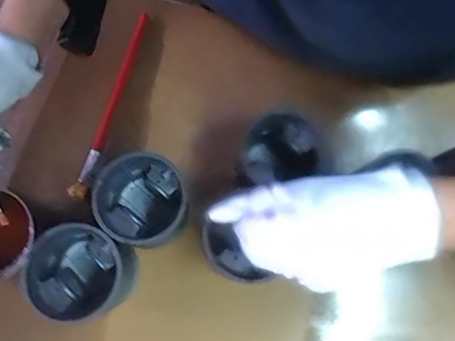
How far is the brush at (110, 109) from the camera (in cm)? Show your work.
Edges: (148, 20), (74, 200)
True size across the view ≈ 25.4 cm
Size in the image = √((148 - 74)² + (200 - 20)²) = 195 px
Focal length ≈ 380 px
Depth = focal length × true size / size in the image = 380 × 25.4 / 195 = 49.5 cm
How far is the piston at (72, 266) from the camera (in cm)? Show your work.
Edges: (21, 273), (136, 273)
True size across the view ≈ 11.8 cm
Size in the image = 136 - 21 = 115 px
Depth = focal length × true size / size in the image = 380 × 11.8 / 115 = 39.0 cm
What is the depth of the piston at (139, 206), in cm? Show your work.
Edges: (90, 202), (188, 202)
True size across the view ≈ 10.4 cm
Size in the image = 188 - 90 = 98 px
Depth = focal length × true size / size in the image = 380 × 10.4 / 98 = 40.3 cm
